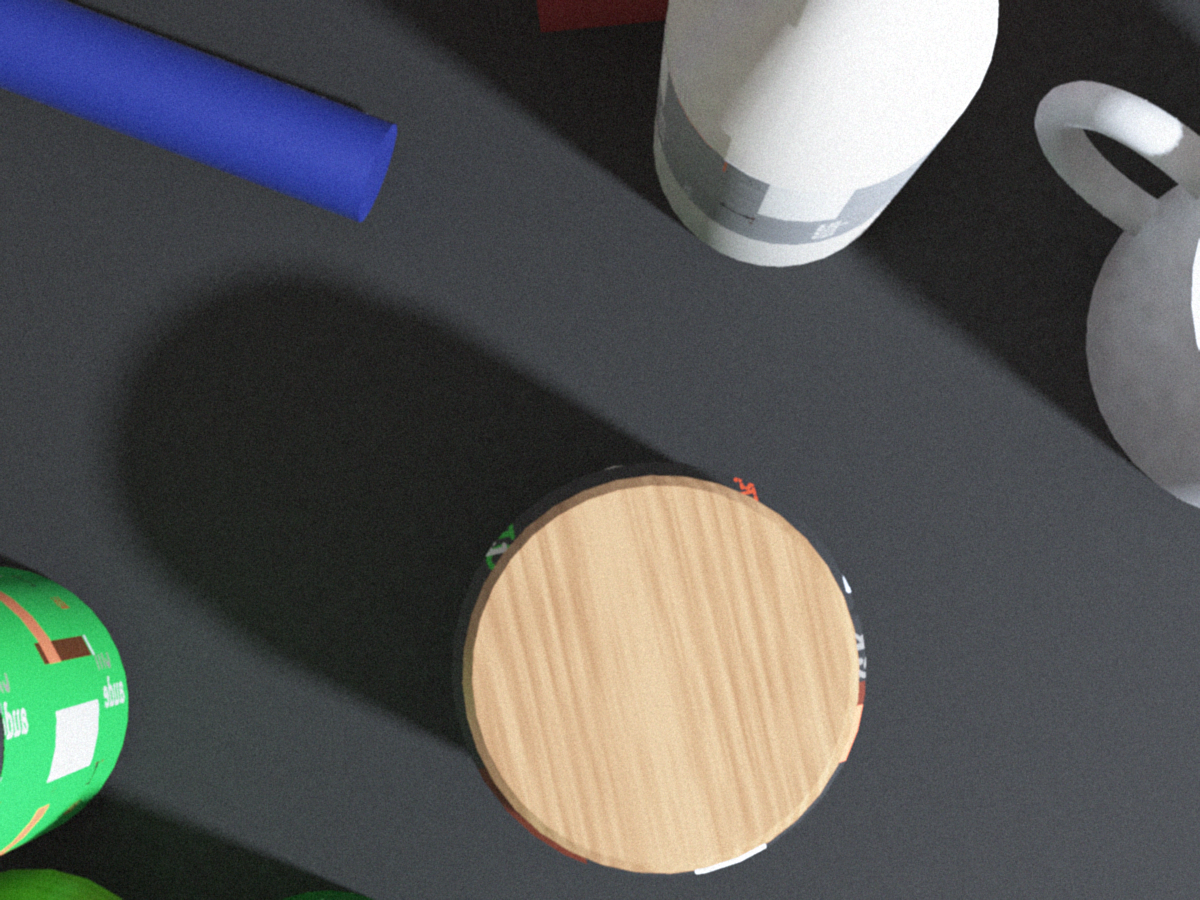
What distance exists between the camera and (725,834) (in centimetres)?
44.2

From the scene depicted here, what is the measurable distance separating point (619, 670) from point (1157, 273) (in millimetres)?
146

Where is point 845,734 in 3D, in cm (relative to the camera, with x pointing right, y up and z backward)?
(4.7, -5.5, -44.3)

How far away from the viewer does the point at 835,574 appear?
0.462 m

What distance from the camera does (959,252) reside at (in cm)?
55.6

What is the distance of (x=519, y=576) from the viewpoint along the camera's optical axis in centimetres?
44.4

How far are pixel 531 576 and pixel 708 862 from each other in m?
0.065

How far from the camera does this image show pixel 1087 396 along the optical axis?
55.5cm

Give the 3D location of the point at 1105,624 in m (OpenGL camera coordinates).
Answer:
(0.121, -0.042, -0.552)

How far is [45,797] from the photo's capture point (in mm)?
480

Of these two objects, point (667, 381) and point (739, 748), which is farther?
point (667, 381)

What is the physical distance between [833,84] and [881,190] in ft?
0.234

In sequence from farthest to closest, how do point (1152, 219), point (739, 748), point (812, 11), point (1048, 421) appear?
point (1048, 421) > point (1152, 219) > point (739, 748) > point (812, 11)

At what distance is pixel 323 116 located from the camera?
535 mm

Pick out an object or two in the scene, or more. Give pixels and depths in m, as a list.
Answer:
- jar [658,669]: 0.443 m

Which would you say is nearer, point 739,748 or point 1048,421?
point 739,748

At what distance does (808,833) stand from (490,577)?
5.65 inches

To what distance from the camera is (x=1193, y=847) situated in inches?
21.66
